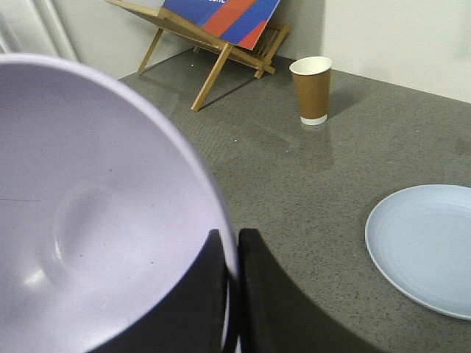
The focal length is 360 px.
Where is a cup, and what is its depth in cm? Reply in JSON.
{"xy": [310, 71], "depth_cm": 81.0}
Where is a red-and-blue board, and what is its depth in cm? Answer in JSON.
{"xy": [238, 21], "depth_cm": 92.1}
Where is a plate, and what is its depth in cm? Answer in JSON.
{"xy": [419, 227], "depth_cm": 53.3}
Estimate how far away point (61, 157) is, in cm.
14.7
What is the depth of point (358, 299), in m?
0.471
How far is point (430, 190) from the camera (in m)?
0.563
